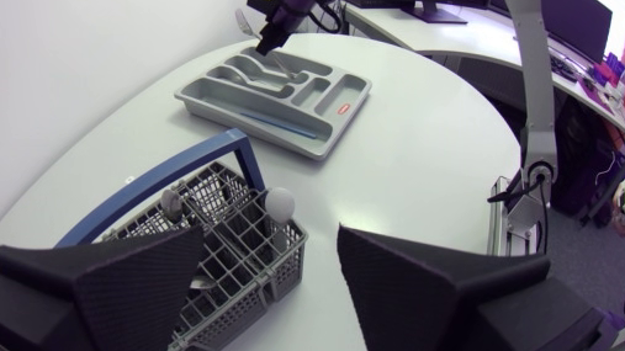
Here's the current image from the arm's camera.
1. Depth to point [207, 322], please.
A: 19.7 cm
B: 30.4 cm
A: 19.7 cm
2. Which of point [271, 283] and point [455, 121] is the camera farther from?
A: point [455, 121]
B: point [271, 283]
A: point [455, 121]
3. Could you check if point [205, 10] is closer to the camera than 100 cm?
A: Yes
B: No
A: Yes
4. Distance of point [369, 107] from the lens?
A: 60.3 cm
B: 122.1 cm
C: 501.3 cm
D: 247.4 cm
A: 60.3 cm
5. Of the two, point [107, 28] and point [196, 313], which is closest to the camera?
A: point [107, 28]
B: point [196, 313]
B: point [196, 313]
